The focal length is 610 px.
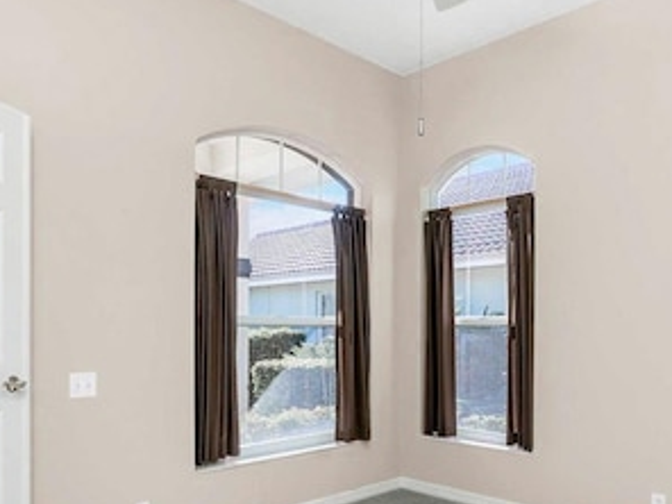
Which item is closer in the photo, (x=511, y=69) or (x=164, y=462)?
(x=164, y=462)

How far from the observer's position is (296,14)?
4.17 meters

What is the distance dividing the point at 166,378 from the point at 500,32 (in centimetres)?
307

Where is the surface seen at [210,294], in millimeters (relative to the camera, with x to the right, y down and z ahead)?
(-722, 275, 3694)

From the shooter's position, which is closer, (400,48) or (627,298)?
(627,298)

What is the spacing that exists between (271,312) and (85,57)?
183 cm

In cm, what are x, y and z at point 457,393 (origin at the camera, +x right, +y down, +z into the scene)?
(91, 106, 433)

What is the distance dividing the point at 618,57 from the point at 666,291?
4.63ft

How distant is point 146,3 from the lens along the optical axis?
11.9 ft

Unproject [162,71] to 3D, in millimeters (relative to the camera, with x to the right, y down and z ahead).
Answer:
(-931, -964, 3652)

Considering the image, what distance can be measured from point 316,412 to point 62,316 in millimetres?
1952

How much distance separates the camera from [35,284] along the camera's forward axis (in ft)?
10.0

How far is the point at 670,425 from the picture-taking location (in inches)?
123

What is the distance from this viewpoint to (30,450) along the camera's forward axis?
290cm

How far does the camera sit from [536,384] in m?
3.77

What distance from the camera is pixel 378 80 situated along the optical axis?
4.82 meters

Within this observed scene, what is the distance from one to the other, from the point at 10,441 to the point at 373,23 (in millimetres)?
3214

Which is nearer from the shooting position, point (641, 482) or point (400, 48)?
point (641, 482)

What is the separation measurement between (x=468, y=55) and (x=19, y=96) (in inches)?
112

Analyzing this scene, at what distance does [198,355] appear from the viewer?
11.9ft

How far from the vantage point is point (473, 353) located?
4304mm
